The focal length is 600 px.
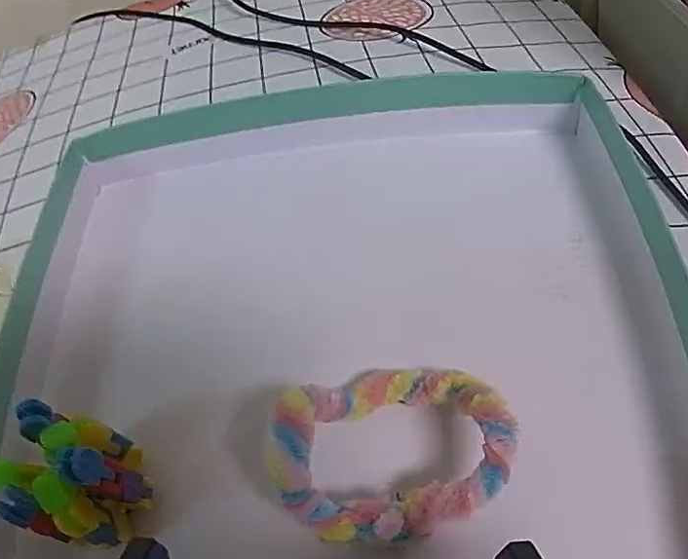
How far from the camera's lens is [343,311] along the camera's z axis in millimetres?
205

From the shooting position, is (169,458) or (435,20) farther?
(435,20)

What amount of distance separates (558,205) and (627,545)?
0.429 ft

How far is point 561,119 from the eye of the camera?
247 mm

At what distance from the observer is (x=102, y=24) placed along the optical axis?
40.2cm

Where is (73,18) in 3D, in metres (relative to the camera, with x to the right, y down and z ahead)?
(-0.231, -0.242, 0.457)

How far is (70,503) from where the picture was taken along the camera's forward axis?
0.453ft

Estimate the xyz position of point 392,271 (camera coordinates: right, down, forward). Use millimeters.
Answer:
(17, -3, 213)

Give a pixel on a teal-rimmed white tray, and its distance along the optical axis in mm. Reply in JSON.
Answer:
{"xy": [657, 249], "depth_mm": 184}

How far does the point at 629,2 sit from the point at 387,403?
0.397 meters

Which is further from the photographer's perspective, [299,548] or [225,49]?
[225,49]

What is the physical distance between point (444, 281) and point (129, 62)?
0.879 feet

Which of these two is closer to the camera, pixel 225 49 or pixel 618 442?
pixel 618 442

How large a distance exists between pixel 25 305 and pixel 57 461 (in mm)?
86

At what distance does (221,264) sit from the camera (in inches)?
8.89

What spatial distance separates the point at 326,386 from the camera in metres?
0.188

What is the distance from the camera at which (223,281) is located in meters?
0.220

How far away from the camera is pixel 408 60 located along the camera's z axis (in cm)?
30.8
